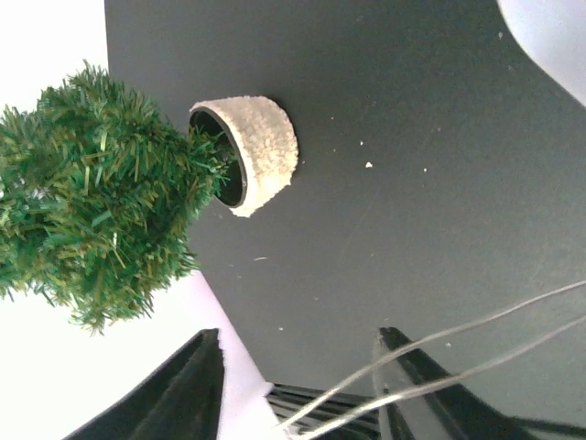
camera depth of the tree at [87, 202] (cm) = 20.8
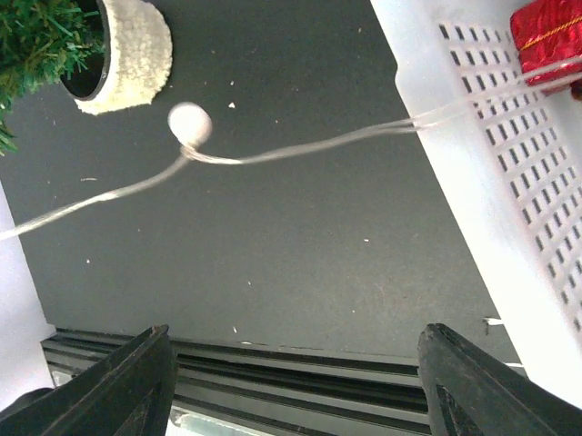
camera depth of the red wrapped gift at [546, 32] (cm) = 13.8
